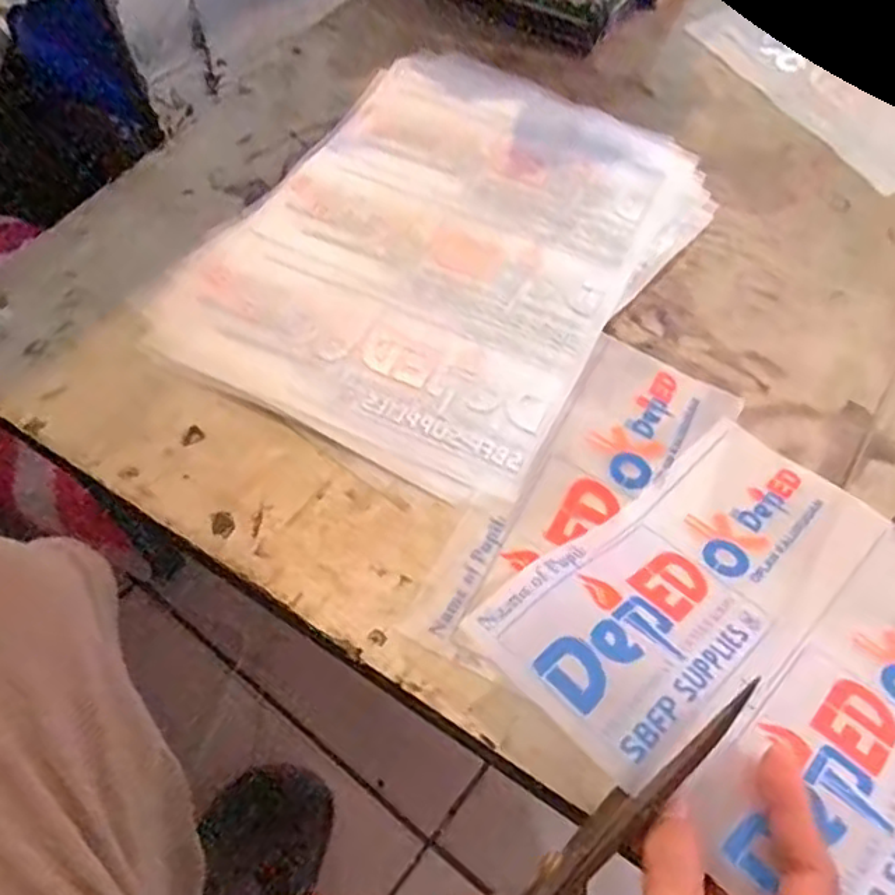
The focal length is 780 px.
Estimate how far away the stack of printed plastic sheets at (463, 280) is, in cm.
56.3
